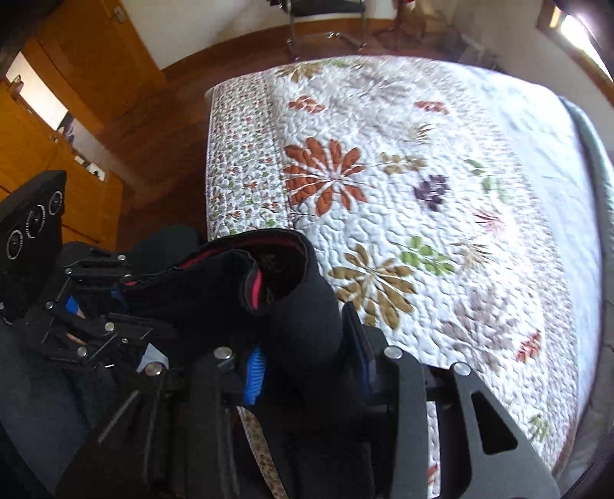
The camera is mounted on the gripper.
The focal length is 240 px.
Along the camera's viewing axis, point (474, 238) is 364mm out.
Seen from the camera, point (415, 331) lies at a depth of 328mm.
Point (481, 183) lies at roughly 397mm from the camera.
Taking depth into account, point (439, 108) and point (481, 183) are 235mm apart.
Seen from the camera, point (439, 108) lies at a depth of 460mm.
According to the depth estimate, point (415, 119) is 447mm from the camera.
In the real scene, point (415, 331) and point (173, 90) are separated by 2306mm, point to point.
